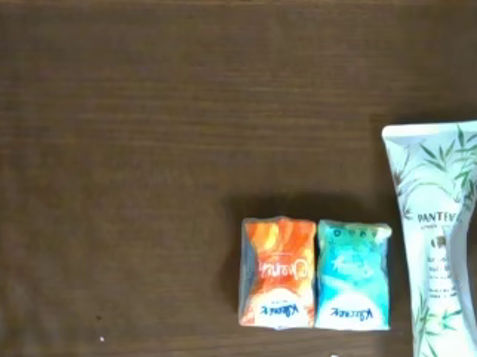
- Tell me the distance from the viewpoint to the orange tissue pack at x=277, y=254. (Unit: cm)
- 32.7 centimetres
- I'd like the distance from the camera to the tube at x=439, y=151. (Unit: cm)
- 32.3 centimetres
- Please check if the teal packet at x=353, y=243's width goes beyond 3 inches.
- no
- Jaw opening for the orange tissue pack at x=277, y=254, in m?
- 0.051 metres
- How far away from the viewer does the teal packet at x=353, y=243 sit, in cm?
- 32.5 centimetres
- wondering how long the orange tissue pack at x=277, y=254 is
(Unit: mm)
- 75 millimetres
